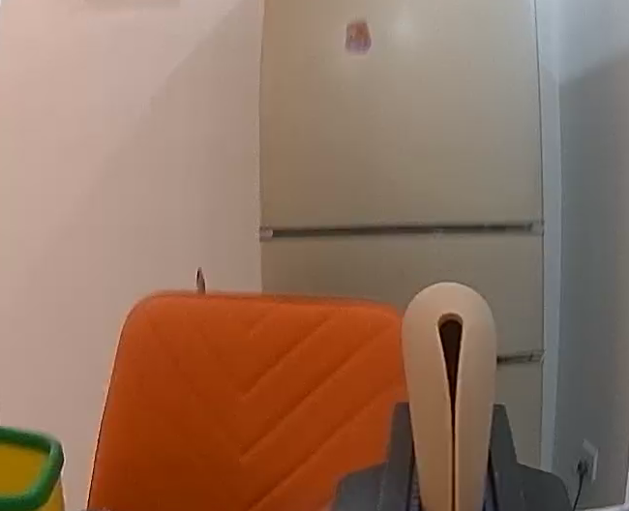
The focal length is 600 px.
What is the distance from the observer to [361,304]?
0.551 meters

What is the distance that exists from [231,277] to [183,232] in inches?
6.98

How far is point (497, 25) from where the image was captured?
1.038m

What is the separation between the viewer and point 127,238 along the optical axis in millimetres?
1579

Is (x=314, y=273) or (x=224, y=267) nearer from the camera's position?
(x=314, y=273)

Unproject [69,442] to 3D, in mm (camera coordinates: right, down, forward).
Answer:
(-760, 544, 1625)

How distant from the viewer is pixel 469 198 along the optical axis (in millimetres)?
1050

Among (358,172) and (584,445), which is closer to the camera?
(358,172)

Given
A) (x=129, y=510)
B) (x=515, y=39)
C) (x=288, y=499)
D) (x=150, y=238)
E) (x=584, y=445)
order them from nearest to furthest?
1. (x=288, y=499)
2. (x=129, y=510)
3. (x=515, y=39)
4. (x=584, y=445)
5. (x=150, y=238)

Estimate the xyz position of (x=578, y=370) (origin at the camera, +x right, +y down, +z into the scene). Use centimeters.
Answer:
(69.1, 30.8, 144.5)

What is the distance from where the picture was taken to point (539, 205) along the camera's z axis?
1.049m

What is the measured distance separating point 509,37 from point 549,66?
0.615 metres

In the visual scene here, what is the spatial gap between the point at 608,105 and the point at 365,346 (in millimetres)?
1072

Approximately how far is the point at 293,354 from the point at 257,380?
4.5 centimetres

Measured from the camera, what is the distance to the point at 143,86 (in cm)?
156.2

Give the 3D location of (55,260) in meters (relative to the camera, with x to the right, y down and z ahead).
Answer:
(-0.747, 0.012, 1.590)

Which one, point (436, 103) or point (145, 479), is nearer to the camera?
point (145, 479)

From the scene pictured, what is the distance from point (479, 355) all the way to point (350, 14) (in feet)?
3.493

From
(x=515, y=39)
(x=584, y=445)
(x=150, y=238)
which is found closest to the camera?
(x=515, y=39)

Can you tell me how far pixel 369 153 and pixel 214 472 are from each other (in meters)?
0.663

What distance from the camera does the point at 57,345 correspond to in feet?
5.263

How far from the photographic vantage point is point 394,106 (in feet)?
3.436

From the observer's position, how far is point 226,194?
156.5 centimetres
